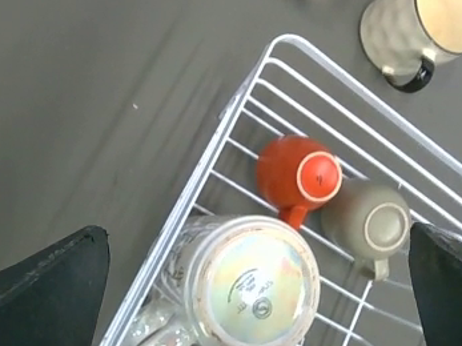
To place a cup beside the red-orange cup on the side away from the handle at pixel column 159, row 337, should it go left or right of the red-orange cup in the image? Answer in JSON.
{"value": "right"}
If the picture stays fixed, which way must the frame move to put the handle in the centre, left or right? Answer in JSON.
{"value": "left"}
